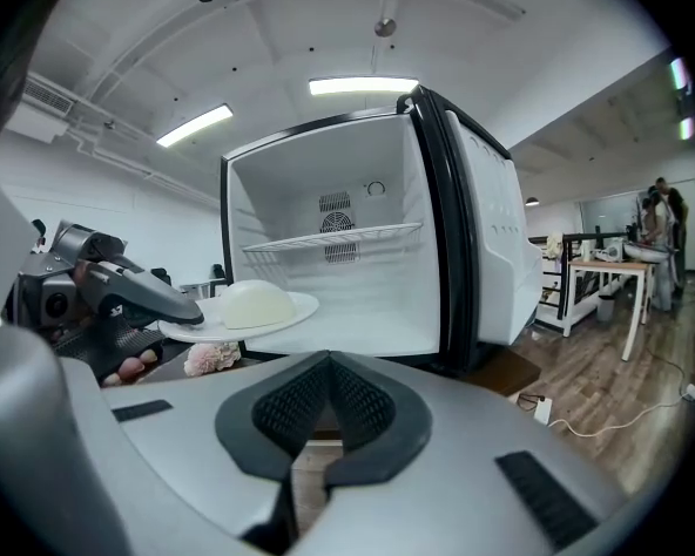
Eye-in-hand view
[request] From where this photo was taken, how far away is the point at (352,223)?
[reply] The camera is 48.1 centimeters from the point at (352,223).
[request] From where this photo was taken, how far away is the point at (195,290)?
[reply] The camera is 312.6 centimeters from the point at (195,290).
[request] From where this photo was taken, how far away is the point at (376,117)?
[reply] The camera is 24.5 centimeters from the point at (376,117).
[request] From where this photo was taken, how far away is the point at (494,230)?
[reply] The camera is 27.8 centimeters from the point at (494,230).
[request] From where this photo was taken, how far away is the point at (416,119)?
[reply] The camera is 22.9 centimeters from the point at (416,119).
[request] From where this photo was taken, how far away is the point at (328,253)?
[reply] The camera is 50.6 centimeters from the point at (328,253).
